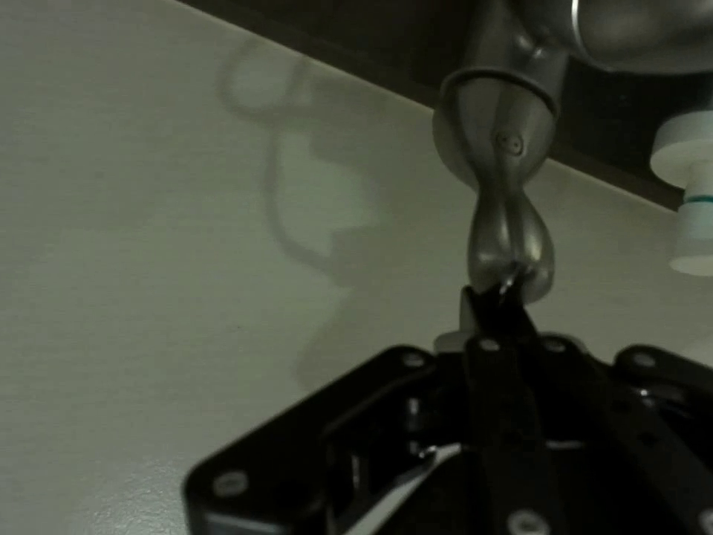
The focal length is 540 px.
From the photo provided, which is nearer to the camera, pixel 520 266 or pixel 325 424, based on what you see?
pixel 325 424

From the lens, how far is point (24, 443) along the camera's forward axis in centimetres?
29.0

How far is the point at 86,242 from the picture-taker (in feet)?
0.974

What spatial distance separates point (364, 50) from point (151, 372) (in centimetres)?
21.0

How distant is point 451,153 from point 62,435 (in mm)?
243

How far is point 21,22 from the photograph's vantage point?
0.297 metres

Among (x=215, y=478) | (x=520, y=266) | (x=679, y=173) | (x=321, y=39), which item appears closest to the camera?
(x=215, y=478)

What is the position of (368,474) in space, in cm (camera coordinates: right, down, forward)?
(0.2, 4.2, 11.0)

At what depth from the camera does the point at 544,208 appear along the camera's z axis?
0.335 metres

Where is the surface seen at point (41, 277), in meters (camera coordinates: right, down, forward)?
(-0.161, 0.005, 0.293)

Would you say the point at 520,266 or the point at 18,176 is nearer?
the point at 520,266

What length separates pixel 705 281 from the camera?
349mm

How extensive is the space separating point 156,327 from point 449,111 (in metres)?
0.193

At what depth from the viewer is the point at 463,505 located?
81 mm

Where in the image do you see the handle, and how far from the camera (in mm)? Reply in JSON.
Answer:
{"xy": [508, 201], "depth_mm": 170}

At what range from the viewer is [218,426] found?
11.93 inches

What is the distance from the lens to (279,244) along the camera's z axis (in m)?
0.311

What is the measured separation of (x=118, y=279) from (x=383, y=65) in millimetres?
184
